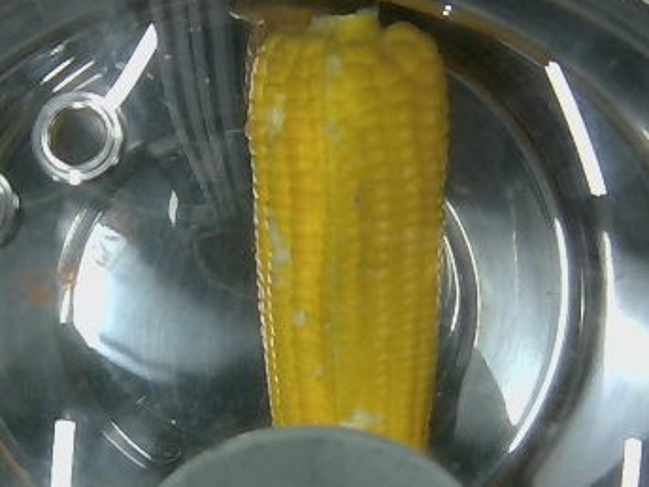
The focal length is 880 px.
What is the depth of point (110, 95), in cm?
23.5
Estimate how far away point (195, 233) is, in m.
0.281
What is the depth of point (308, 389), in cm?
23.5
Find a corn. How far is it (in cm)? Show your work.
Position in the image: (348, 93)
Opposite edges: (255, 230), (440, 230)
Span in the image = 440 − 255 = 185 px
True span ≈ 4.7 cm
Depth = focal length × true span ÷ span in the image = 880 × 4.7 ÷ 185 = 22.4 cm
